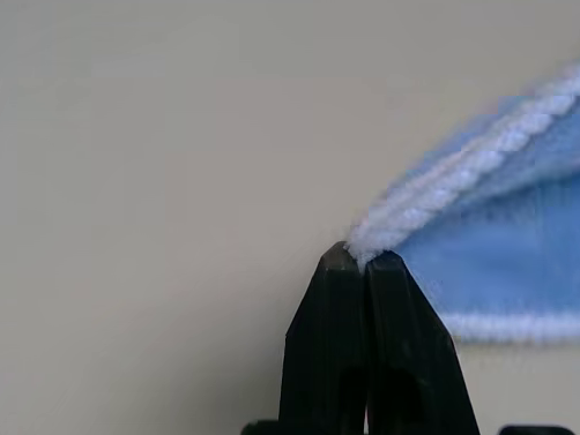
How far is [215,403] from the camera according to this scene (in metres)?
0.170

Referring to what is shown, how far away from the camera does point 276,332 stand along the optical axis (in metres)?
0.184

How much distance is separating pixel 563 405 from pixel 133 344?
6.46 inches

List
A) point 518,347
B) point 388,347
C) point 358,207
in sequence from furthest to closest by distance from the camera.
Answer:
point 358,207 > point 518,347 > point 388,347

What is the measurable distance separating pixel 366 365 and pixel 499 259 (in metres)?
0.100

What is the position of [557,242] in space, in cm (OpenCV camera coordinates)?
(9.5, 0.9, 15.6)

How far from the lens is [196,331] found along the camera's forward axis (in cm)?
18.7

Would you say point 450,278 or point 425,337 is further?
point 450,278

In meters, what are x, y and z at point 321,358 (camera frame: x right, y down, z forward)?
(0.005, 0.023, 0.074)

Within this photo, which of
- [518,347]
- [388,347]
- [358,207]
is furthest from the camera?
[358,207]

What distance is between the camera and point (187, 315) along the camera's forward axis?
0.192 meters

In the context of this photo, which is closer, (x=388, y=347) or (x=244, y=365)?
(x=388, y=347)

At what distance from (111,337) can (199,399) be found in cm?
4.6

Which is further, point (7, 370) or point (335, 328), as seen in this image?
point (7, 370)

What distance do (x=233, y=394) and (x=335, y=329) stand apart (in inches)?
4.22

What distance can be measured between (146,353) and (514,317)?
13.8 cm

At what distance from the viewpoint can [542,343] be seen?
15.0cm

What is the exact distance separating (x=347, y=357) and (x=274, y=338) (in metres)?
0.113

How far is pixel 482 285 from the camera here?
0.501ft

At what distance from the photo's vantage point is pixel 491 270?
15.4 cm

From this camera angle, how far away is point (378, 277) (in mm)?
92

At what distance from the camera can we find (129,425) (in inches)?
6.61

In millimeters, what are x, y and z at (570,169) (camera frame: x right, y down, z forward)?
(102, -18, 159)
